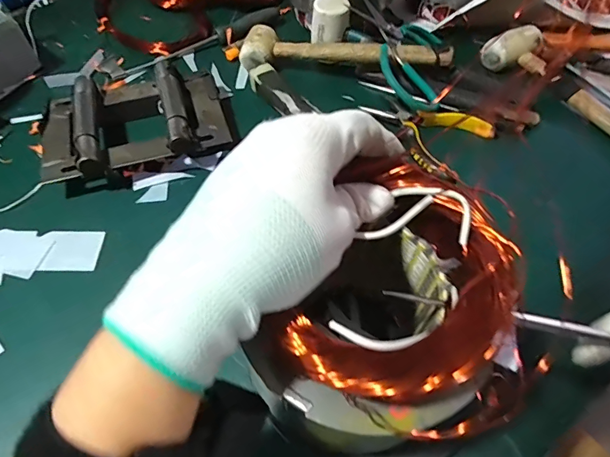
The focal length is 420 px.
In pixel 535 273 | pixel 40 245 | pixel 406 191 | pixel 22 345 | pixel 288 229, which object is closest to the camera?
pixel 288 229

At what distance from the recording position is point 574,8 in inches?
27.62

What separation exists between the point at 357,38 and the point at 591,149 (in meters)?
0.312

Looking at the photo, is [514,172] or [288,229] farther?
[514,172]

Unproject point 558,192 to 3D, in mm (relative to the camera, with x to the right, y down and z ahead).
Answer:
(282, -40, 463)

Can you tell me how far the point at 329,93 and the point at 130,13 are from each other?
328 mm

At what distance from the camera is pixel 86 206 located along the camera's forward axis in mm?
440

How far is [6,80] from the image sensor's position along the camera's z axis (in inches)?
21.07

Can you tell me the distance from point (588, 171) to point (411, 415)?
0.400 metres

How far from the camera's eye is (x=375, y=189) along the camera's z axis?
23.2 cm

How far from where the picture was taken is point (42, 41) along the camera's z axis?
1.900ft

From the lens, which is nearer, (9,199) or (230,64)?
(9,199)

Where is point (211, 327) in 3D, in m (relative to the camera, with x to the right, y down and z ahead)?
(-0.035, 0.037, 0.155)

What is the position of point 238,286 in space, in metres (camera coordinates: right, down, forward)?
(-0.025, 0.022, 0.159)

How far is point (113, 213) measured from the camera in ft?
1.423

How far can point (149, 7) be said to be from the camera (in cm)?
63.7

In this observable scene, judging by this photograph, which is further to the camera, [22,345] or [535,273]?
[535,273]

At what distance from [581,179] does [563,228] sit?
58 mm

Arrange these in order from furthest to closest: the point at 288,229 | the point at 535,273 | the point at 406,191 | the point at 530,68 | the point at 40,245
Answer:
the point at 530,68, the point at 535,273, the point at 40,245, the point at 406,191, the point at 288,229

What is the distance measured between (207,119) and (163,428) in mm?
378

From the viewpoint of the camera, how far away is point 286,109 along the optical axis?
0.499m

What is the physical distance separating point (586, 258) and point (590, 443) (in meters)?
0.245

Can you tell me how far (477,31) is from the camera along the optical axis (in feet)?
1.994
